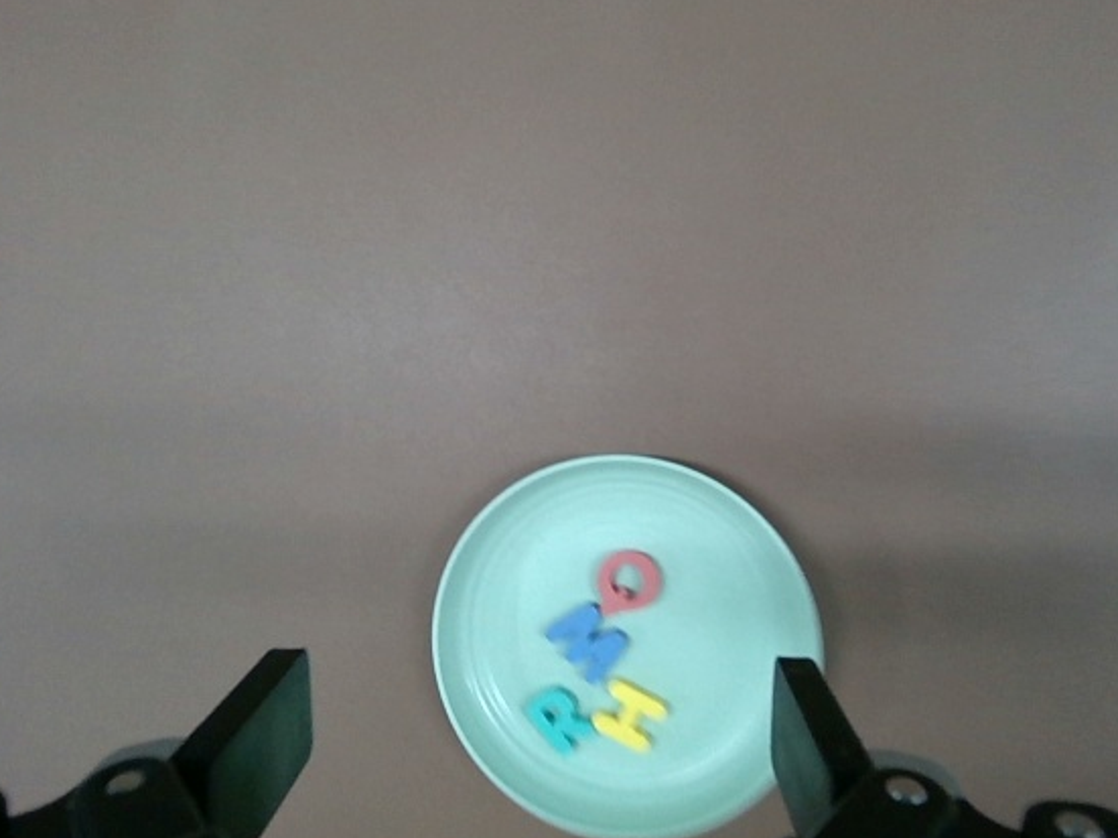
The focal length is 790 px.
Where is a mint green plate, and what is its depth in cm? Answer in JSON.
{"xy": [733, 611], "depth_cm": 41.4}
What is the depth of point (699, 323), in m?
0.42
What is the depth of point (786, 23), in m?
0.41
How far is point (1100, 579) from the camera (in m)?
0.39
